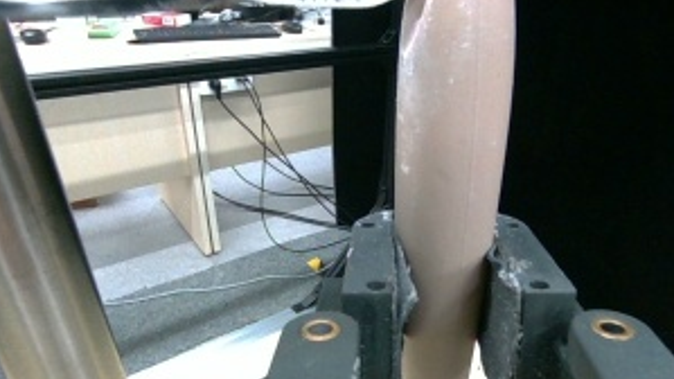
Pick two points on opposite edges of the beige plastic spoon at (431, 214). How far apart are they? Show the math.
Physical size ≈ 1.8 cm
Edge pixels: (396, 213), (495, 218)
Apparent size = sqrt((495 - 396)^2 + (218 - 213)^2) = 99 px
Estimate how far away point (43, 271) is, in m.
0.084
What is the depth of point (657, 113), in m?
1.002
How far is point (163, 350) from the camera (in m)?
1.538
